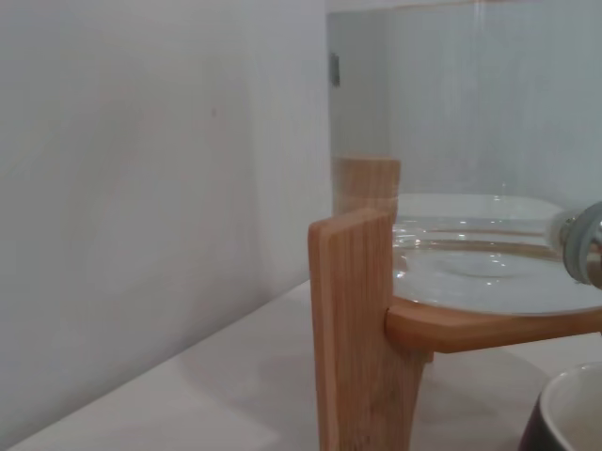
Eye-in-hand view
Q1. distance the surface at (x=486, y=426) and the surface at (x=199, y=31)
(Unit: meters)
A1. Roughly 0.301 m.

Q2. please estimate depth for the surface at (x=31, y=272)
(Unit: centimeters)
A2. 32.7 cm, roughly.

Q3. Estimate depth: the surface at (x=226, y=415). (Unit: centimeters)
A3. Roughly 33.9 cm.

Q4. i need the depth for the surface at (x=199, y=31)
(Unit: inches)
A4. That's 15.1 in.

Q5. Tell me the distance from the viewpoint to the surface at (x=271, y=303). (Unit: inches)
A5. It's 18.6 in away.

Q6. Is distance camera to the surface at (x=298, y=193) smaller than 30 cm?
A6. no

